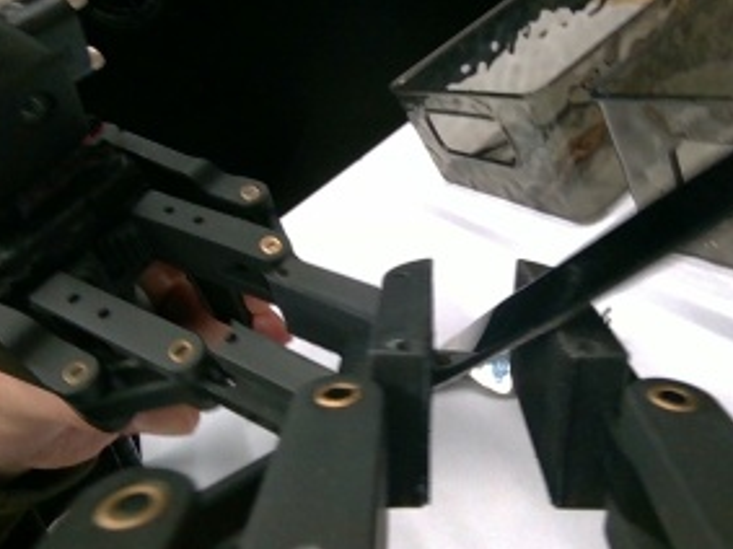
[request] How far into the scene is pixel (190,446), counting from the camera?
[reply] 12.9 inches
[request] Which is nearer in depth, pixel (182,286) or pixel (11,45)?
[reply] Pixel (11,45)
[request] Estimate depth: pixel (24,278).
[reply] 5.9 inches
[request] What's the range from the camera to pixel (104,410)?
[reply] 5.2 inches
[request] Give me the range from the camera to pixel (511,506).
[reply] 7.4 inches
[request] Is distance camera to pixel (94,353) smaller than 10 inches?
[reply] Yes
